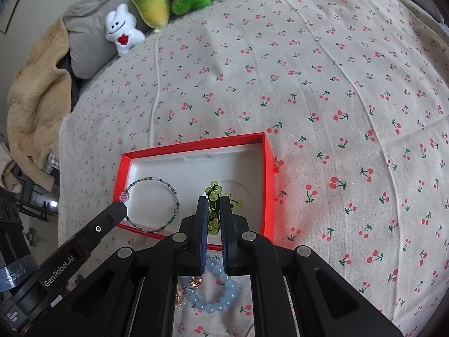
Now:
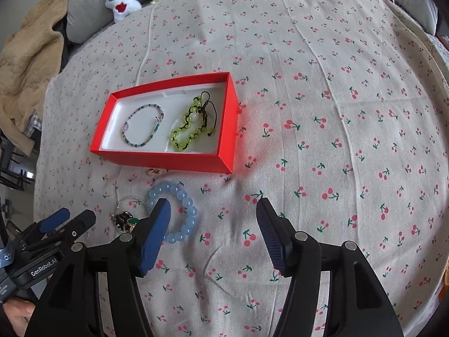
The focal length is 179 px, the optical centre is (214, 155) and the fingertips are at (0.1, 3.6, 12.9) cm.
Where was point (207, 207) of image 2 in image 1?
[246, 280]
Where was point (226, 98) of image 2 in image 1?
[265, 166]
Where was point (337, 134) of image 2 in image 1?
[384, 186]
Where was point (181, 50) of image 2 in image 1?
[196, 90]
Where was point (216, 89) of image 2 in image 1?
[250, 153]
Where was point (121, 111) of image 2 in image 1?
[138, 174]
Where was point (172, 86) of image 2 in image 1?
[194, 149]
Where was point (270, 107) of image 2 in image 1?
[311, 163]
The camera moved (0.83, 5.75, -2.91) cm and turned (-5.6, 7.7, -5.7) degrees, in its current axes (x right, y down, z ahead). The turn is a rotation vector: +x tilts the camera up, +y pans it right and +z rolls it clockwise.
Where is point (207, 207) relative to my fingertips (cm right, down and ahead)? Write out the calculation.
In image 1: (246, 280)
Lens distortion: too large to triangulate
Depth by eye ≈ 18.8 cm
Right of the camera = (x - centre x) × depth / focal length = (207 - 214) × 18.8 / 179 = -0.7 cm
Down from the camera = (y - centre y) × depth / focal length = (207 - 155) × 18.8 / 179 = 5.5 cm
Offset = (right, down, depth) - fingertips = (-0.7, 5.5, 18.8) - (0.1, 3.6, 12.9) = (-0.8, 1.9, 5.9) cm
Between the fingers? no
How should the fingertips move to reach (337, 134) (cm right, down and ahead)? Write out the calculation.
In image 1: (384, 186)
Lens distortion: too large to triangulate
Depth by eye ≈ 16.4 cm
Right of the camera ≈ 13.7 cm
Down from the camera ≈ -2.4 cm
Offset = (right, down, depth) - fingertips = (13.7, -2.4, 16.4) - (0.1, 3.6, 12.9) = (13.6, -6.0, 3.5) cm
Between the fingers? no
